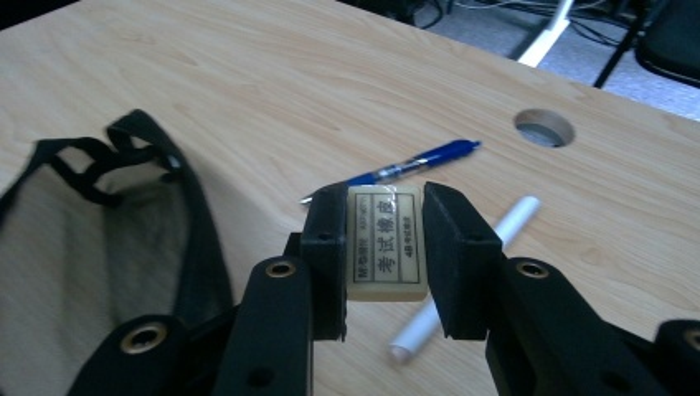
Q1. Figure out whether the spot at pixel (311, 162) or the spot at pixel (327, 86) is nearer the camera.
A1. the spot at pixel (311, 162)

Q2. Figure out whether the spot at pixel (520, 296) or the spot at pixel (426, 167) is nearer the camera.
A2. the spot at pixel (520, 296)

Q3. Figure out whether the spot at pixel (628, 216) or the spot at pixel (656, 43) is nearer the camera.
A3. the spot at pixel (628, 216)

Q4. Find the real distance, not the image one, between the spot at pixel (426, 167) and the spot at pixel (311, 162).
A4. 8.8 cm

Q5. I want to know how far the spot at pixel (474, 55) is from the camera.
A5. 37.1 cm

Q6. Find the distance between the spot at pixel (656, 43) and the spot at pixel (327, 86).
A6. 74.4 cm

